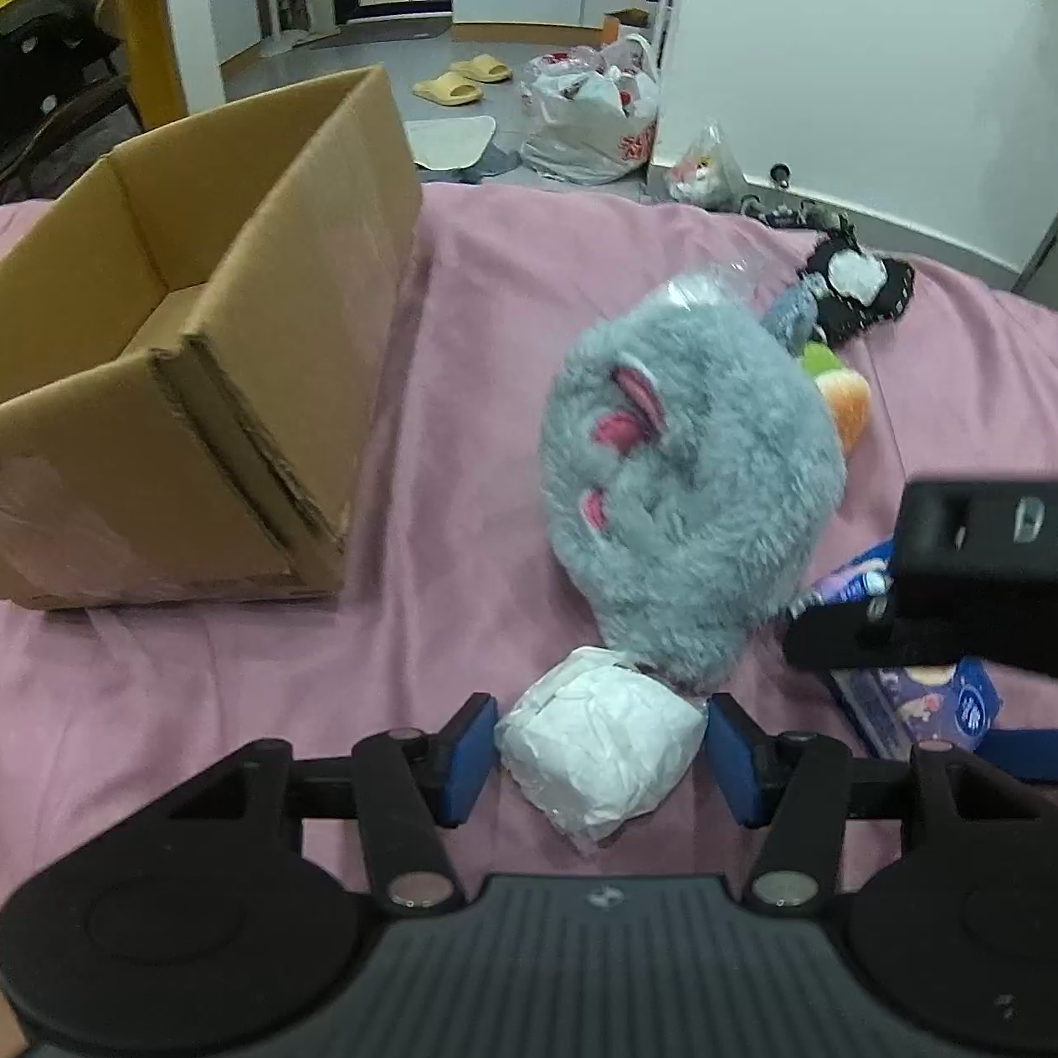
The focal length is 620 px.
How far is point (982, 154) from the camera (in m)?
0.89
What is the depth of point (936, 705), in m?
0.15
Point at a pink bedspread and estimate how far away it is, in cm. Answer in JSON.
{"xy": [516, 262], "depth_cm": 26.7}
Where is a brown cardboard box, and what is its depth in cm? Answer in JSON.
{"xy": [158, 379], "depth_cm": 8.6}
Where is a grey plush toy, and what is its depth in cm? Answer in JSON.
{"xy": [693, 466], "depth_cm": 14.2}
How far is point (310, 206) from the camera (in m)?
0.13
